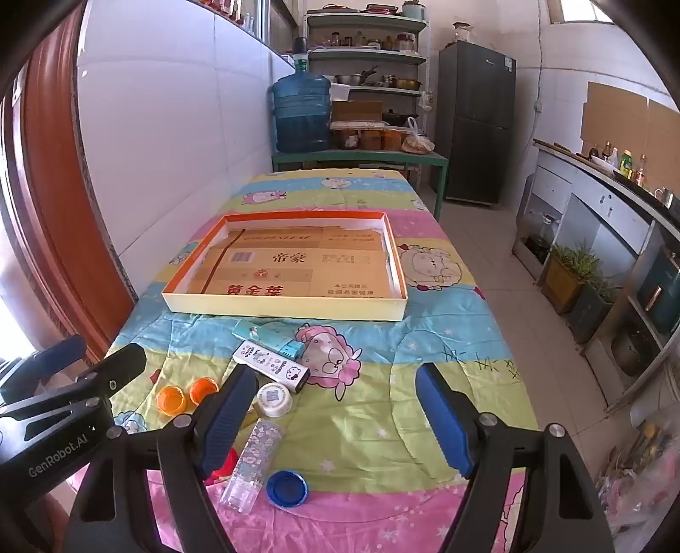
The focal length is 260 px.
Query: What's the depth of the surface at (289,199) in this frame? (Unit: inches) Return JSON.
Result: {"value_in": 23.1}
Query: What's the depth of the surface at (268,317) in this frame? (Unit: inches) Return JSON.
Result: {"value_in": 11.6}
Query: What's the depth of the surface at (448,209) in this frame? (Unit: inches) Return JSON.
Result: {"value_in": 74.3}
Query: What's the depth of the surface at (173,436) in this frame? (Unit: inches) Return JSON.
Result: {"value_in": 2.4}
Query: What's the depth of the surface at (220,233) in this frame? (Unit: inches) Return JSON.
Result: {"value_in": 17.1}
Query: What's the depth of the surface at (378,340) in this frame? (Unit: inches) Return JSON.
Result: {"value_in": 10.6}
